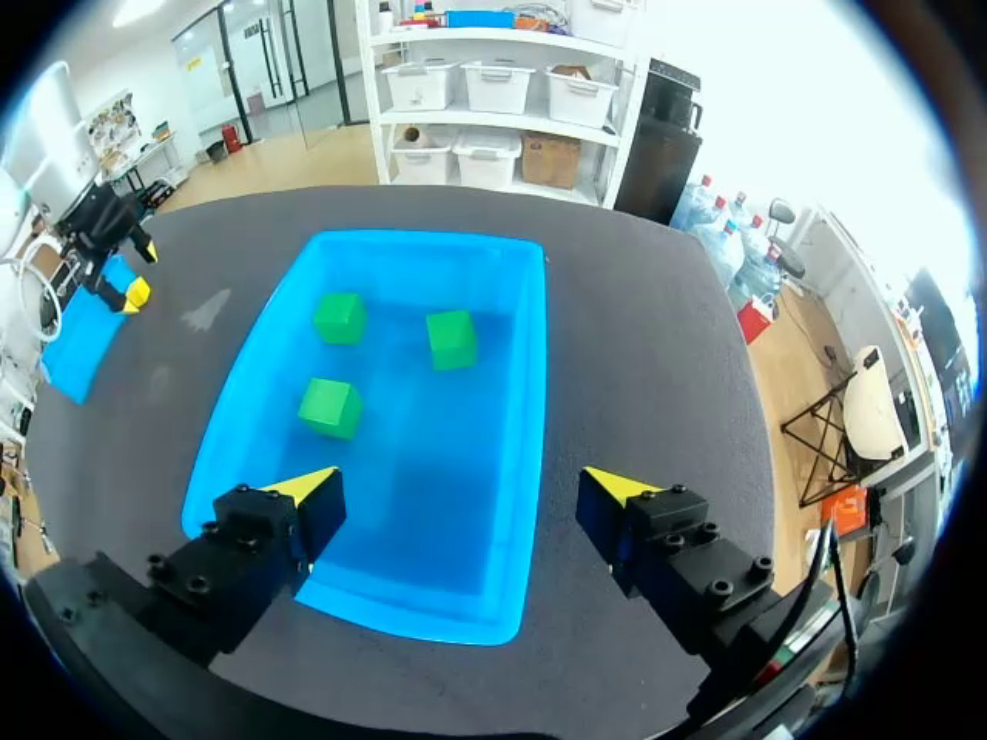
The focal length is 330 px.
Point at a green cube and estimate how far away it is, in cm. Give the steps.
Pixel: (451, 330)
Edge pixels: (449, 311), (457, 368)
Size in the image = √((457 - 449)² + (368 - 311)²) = 58 px
Physical size ≈ 3.9 cm
Depth = focal length × physical size / size in the image = 330 × 3.9 / 58 = 22.2 cm
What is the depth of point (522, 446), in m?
0.144
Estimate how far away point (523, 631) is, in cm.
14.1
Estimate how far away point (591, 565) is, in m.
0.163
